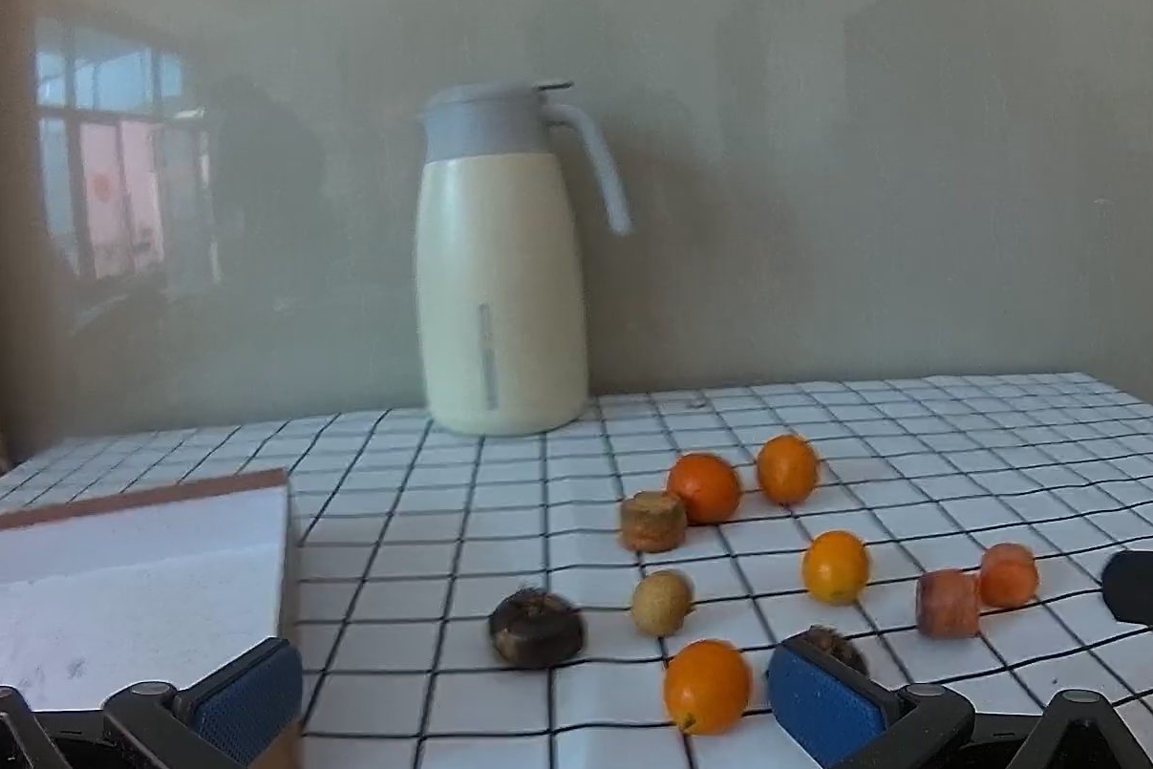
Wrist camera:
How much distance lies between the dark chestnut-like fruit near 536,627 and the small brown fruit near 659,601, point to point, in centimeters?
5.2 cm

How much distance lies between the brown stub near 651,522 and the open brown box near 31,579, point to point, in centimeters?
36.7 cm

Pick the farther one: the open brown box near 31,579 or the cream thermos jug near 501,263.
the cream thermos jug

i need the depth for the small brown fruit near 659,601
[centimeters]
28.7 cm

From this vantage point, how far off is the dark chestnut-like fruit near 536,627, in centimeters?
27.7 cm

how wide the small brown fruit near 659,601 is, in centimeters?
2.7 cm

